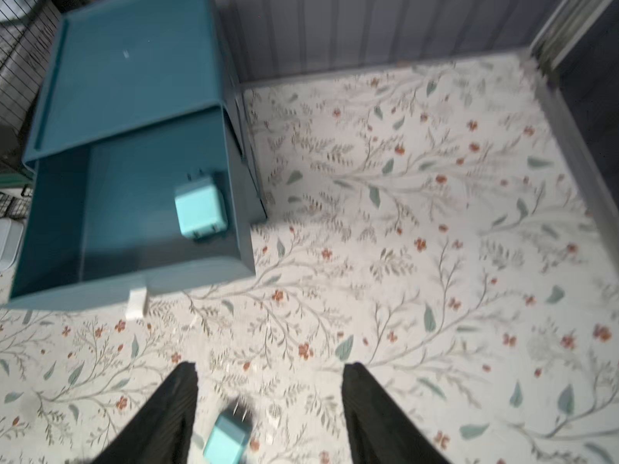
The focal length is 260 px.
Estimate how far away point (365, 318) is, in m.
0.340
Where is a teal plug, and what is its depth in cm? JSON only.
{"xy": [225, 445], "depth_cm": 29.3}
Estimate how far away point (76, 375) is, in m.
0.378
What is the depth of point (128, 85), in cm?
24.4
